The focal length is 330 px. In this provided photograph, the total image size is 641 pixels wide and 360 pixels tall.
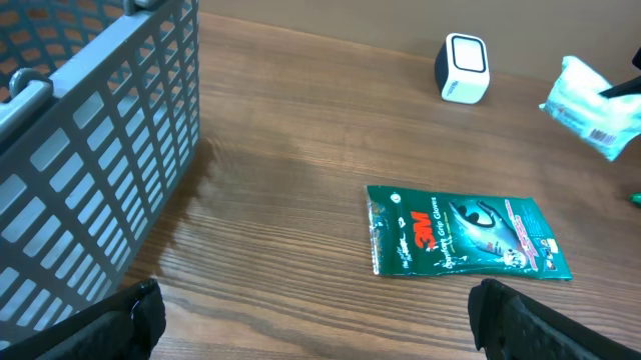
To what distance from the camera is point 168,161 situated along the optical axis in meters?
0.382

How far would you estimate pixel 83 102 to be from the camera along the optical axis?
204 mm

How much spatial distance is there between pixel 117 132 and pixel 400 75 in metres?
0.582

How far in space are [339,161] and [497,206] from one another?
0.854ft

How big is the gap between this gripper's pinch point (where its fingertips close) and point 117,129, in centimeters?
23.7

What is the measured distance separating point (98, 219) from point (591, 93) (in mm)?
547

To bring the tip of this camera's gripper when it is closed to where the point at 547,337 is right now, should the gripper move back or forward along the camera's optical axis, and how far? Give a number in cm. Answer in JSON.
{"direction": "back", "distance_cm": 2.8}

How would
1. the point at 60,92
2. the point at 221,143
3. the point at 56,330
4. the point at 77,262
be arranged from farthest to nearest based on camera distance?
the point at 221,143 → the point at 77,262 → the point at 60,92 → the point at 56,330

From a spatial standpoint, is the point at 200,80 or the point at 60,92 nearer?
the point at 60,92

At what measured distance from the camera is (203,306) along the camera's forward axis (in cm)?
36.8

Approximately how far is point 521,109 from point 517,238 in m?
0.360

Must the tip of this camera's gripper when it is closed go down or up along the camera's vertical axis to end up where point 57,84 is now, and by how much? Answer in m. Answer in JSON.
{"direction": "up", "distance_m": 0.090}

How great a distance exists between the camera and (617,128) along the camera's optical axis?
374mm

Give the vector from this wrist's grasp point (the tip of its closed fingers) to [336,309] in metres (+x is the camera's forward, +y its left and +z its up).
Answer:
(0.296, -0.019, -0.122)

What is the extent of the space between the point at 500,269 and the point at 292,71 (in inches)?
19.51

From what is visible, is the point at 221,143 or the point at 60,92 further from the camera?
the point at 221,143

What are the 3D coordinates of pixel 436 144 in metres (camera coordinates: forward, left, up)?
(0.591, -0.209, 0.066)

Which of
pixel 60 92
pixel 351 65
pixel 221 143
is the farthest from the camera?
pixel 351 65

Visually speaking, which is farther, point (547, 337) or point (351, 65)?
point (351, 65)

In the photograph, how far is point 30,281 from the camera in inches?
8.36

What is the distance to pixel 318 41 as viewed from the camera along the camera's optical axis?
0.717 metres

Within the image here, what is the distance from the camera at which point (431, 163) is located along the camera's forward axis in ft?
1.841

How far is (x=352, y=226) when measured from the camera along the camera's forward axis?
1.514ft

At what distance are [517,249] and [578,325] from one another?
0.467 m

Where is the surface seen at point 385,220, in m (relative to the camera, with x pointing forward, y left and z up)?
(0.462, -0.090, -0.056)

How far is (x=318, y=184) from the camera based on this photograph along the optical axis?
1.619ft

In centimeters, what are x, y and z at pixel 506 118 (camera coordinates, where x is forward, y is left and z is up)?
(67.4, -38.6, 13.0)
